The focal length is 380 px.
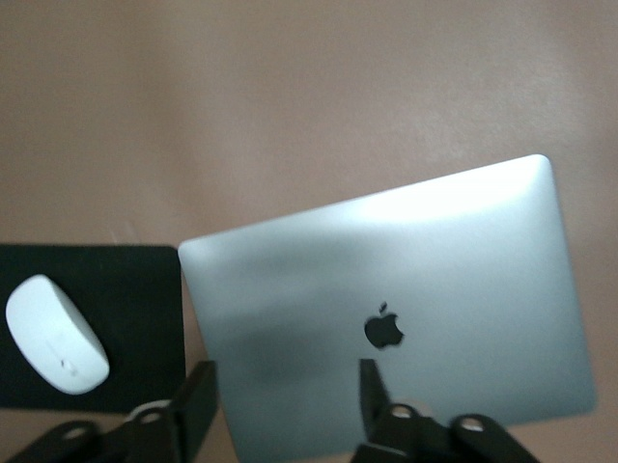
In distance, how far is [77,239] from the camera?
13.13 inches

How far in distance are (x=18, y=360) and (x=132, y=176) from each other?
21.1 cm

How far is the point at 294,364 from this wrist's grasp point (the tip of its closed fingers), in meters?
0.163

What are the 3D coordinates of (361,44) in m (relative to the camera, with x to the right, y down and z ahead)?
(0.039, -0.150, 0.292)

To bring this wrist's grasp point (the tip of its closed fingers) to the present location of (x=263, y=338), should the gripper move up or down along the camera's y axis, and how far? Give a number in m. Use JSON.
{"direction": "down", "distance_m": 0.026}

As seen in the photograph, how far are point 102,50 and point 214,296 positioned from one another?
0.229 metres

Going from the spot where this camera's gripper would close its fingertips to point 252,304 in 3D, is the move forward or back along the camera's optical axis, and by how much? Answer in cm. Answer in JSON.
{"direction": "forward", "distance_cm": 15.5}

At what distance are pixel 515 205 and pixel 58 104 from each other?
391 millimetres

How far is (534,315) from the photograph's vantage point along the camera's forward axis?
0.298 meters

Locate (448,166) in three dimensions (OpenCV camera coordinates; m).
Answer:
(0.108, -0.055, 0.295)

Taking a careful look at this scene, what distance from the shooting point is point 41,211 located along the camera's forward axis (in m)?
0.334

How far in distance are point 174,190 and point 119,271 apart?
90 millimetres

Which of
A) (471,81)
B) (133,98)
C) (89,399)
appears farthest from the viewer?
(89,399)

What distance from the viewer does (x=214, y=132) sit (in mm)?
311

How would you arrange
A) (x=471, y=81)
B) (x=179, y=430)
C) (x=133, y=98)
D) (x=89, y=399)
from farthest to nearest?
(x=89, y=399) > (x=133, y=98) > (x=471, y=81) > (x=179, y=430)

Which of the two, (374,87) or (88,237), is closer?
(374,87)

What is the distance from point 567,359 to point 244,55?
1.176 feet

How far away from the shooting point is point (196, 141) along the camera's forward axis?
0.313 meters

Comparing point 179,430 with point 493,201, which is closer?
point 179,430

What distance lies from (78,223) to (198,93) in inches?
6.24

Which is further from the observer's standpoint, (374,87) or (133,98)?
(133,98)

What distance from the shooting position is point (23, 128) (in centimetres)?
32.8

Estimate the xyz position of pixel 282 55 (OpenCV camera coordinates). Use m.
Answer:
(-0.024, -0.145, 0.299)

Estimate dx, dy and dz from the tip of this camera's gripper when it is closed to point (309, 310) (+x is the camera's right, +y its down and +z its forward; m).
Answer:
(0.008, 0.000, 0.150)

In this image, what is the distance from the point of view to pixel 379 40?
0.290 metres

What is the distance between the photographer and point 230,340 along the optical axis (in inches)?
12.78

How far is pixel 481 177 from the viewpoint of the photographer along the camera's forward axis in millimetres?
292
